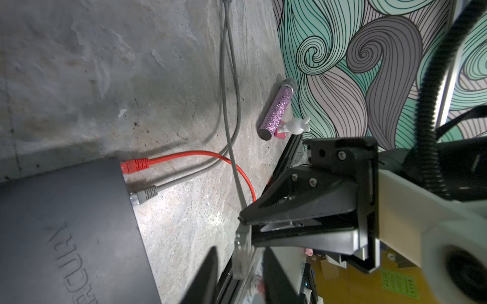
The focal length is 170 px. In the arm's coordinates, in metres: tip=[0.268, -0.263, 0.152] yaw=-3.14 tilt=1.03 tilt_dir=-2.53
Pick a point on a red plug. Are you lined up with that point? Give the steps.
Red plug: at (131, 166)
Going straight down, the gripper lands at: (135, 217)
Gap right in the picture ≈ -0.002 m
Gap up in the picture ≈ 0.045 m
Picture right, in the arm's axes = (cos(yaw), sin(yaw)) = (cos(-3.14), sin(-3.14)) = (-1.000, -0.002)
Picture up, in the arm's axes = (-sin(yaw), cos(yaw)) = (0.002, -1.000)
Move = gap right × picture right + gap up × picture up = -0.002 × (-1.000, -0.002) + 0.045 × (0.002, -1.000) = (0.002, -0.045) m
Goal = tip + move = (0.268, -0.263) + (0.002, -0.045) = (0.270, -0.308) m
Distance to move = √(0.002² + (-0.045)²) = 0.045 m
Lined up (within 0.02 m)? 0.045 ≥ 0.02, so no
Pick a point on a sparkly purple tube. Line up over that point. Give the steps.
Sparkly purple tube: at (271, 121)
Going straight down, the gripper lands at: (135, 217)
Gap right in the picture ≈ 0.297 m
Gap up in the picture ≈ 0.143 m
Picture right, in the arm's axes = (cos(yaw), sin(yaw)) = (cos(-3.14), sin(-3.14)) = (-1.000, -0.002)
Picture up, in the arm's axes = (-sin(yaw), cos(yaw)) = (0.002, -1.000)
Move = gap right × picture right + gap up × picture up = 0.297 × (-1.000, -0.002) + 0.143 × (0.002, -1.000) = (-0.297, -0.144) m
Goal = tip + move = (0.268, -0.263) + (-0.297, -0.144) = (-0.029, -0.407) m
Distance to move = √((-0.297)² + (-0.144)²) = 0.330 m
Lined up before the move (within 0.02 m)? 0.330 ≥ 0.02, so no
